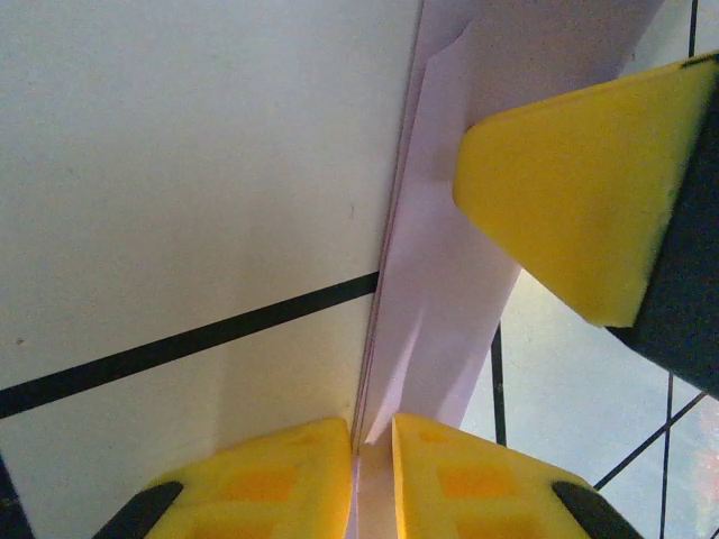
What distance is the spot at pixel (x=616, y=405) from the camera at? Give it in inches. 6.1 inches
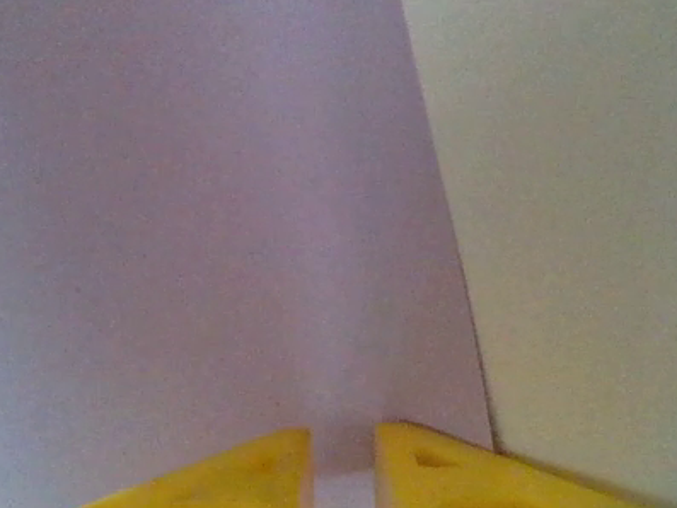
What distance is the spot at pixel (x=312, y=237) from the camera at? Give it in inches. 3.6 inches
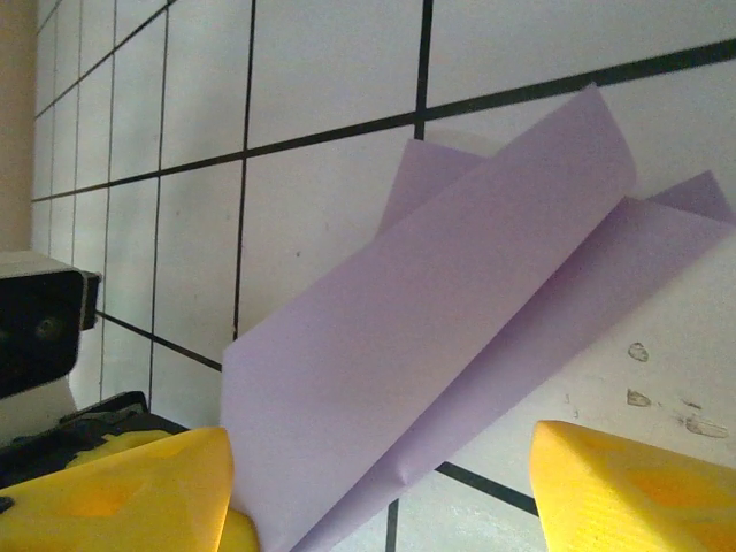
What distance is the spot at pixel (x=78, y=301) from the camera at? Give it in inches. 6.5 inches
